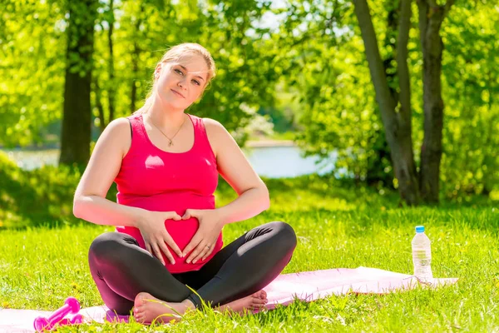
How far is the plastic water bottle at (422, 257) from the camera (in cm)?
469.1
